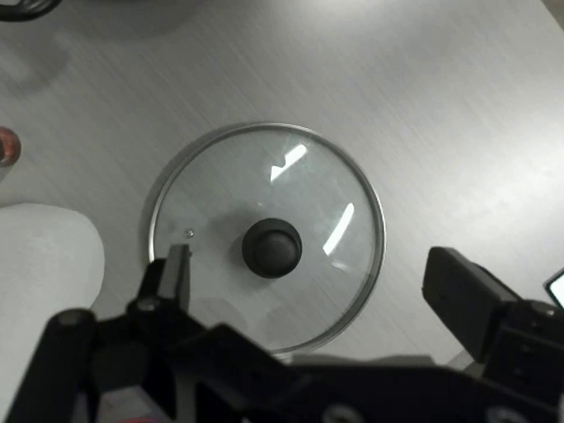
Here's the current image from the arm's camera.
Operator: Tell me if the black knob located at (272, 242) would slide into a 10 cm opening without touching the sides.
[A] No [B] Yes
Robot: [B]
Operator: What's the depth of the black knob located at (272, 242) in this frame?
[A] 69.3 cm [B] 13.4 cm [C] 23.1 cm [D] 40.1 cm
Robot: [D]
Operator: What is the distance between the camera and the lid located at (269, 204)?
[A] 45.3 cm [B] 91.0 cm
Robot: [A]
